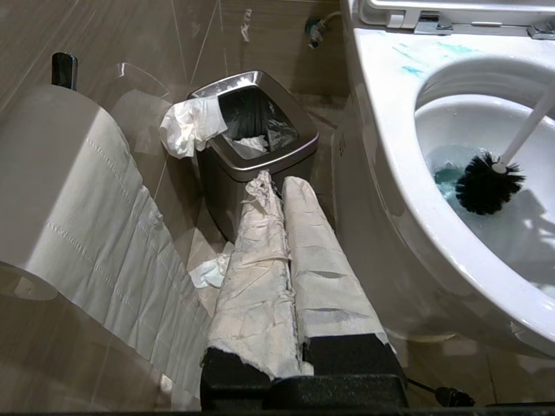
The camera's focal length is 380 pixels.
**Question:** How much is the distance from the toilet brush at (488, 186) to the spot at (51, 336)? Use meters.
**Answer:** 0.609 m.

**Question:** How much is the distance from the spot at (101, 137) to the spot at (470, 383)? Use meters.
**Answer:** 0.756 m.

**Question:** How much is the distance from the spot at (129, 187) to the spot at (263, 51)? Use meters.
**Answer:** 0.872 m.

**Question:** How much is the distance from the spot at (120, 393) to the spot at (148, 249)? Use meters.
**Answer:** 0.321 m.

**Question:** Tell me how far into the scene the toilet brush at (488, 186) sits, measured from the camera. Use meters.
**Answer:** 0.598 m.

